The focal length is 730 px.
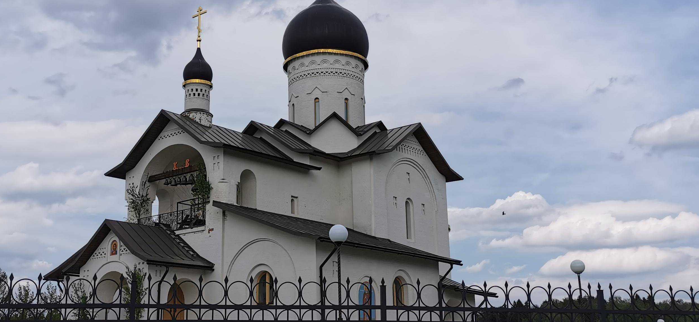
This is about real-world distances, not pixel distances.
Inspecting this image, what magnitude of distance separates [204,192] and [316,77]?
7.27m

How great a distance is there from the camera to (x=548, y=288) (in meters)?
7.27

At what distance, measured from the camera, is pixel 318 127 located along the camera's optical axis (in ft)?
74.5

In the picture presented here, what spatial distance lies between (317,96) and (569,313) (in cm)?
1732

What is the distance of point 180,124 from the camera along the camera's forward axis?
1925 cm

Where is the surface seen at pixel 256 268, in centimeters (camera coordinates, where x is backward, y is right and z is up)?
(-1741, -224, -259)

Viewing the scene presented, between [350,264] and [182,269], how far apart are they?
4.02 metres

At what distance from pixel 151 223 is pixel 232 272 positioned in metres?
3.42

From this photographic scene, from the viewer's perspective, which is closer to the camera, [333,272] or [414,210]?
[333,272]

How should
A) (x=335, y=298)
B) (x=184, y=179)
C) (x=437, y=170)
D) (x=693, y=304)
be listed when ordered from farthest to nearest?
1. (x=437, y=170)
2. (x=184, y=179)
3. (x=335, y=298)
4. (x=693, y=304)

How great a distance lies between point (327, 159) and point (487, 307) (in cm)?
1433

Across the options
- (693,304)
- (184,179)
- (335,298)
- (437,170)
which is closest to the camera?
(693,304)

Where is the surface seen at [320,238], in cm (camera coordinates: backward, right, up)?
(-1639, -67, -174)

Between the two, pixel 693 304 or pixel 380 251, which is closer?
pixel 693 304

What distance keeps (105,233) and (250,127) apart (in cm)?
640

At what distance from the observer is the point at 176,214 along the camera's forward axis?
19.5m

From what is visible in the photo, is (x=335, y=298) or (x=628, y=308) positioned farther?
(x=335, y=298)

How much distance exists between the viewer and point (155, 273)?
16.4m

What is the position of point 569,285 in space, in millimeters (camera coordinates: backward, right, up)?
(-7133, 2080, -1182)

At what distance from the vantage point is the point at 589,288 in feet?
23.9

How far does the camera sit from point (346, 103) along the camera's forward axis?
78.6 ft

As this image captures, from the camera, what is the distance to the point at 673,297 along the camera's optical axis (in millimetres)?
7160

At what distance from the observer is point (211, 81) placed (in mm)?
24544
